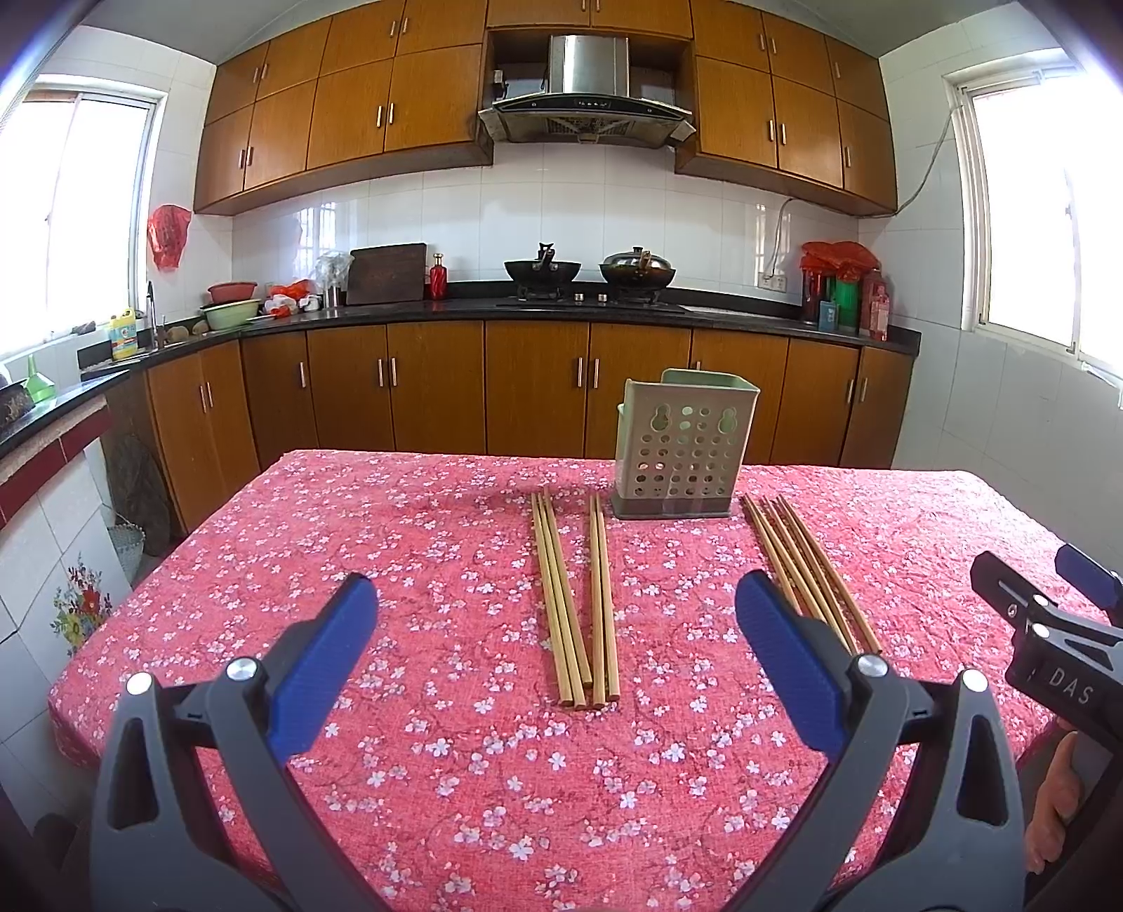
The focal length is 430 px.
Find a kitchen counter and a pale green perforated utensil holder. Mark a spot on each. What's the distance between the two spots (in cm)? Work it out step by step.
Kitchen counter: at (561, 308), depth ≈ 155.2 cm
Pale green perforated utensil holder: at (681, 448), depth ≈ 41.6 cm
Offset in the image plane ≈ 56.3 cm
Depth offset = 155.2 − 41.6 = 113.6 cm
Total distance = √(offset in the image plane² + depth offset²) = √(56.3² + 113.6²) = 126.8 cm
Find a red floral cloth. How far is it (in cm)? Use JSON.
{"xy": [434, 701], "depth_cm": 22.6}
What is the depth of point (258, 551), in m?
0.338
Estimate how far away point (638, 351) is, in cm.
155.8
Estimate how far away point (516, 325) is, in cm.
152.0
